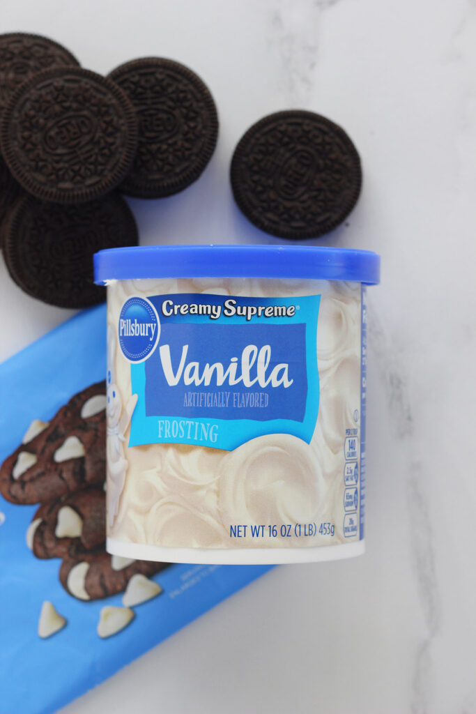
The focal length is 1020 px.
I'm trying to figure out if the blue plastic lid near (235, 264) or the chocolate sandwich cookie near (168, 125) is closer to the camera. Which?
The blue plastic lid

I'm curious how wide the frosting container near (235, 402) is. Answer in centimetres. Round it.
9 centimeters

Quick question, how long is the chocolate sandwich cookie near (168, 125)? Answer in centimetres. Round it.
5 centimeters

